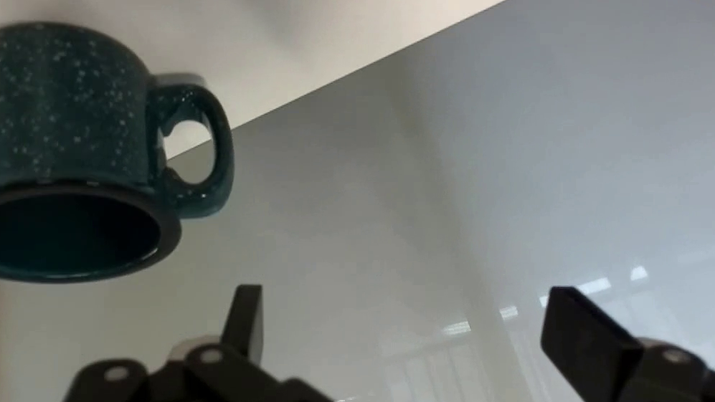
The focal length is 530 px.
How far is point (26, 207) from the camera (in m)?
0.27
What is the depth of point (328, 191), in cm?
101.6
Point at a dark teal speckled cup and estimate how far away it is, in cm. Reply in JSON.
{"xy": [54, 109], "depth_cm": 21.6}
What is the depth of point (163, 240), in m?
0.27
